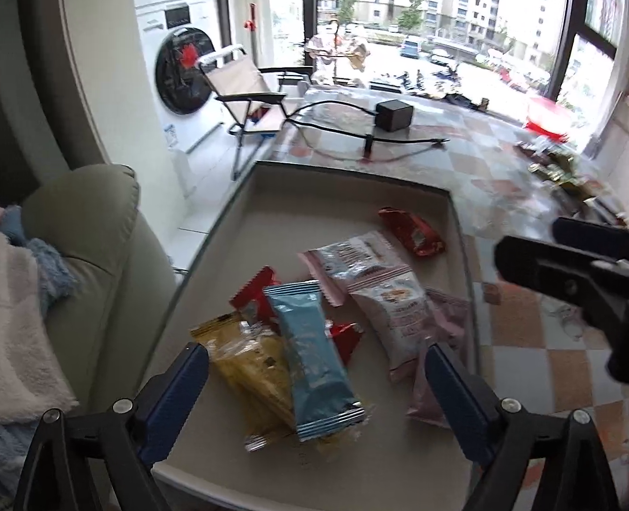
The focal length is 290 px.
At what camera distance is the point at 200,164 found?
1.366 metres

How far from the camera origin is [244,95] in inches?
34.94

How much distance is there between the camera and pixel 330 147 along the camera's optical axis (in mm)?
355

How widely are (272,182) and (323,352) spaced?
18.6cm

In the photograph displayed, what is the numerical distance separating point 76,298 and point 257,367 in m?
0.358

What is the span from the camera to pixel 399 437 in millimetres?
143

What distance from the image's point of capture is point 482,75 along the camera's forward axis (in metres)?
1.886

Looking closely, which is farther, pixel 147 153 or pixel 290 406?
pixel 147 153

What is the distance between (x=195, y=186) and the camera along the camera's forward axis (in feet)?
4.066

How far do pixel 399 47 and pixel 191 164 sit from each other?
6.595 ft

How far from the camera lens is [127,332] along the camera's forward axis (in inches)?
17.84

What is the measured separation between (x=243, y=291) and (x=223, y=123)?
1.702 metres

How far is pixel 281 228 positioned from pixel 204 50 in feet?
4.857

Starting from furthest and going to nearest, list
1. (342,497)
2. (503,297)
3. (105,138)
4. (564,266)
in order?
(105,138), (503,297), (342,497), (564,266)

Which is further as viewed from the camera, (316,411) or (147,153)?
(147,153)

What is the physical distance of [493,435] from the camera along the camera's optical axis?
5.4cm

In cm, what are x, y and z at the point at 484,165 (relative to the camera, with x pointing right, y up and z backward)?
(24.5, 13.3, -35.0)

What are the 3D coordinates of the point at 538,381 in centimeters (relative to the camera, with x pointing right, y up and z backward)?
(17.4, -9.6, -15.6)

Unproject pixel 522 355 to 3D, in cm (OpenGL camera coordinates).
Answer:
(16.3, -7.7, -17.2)

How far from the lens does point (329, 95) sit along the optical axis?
1.640ft

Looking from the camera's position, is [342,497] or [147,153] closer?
[342,497]

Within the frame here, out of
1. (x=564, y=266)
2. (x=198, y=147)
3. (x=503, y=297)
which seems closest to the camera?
(x=564, y=266)

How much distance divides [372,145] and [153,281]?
518 millimetres
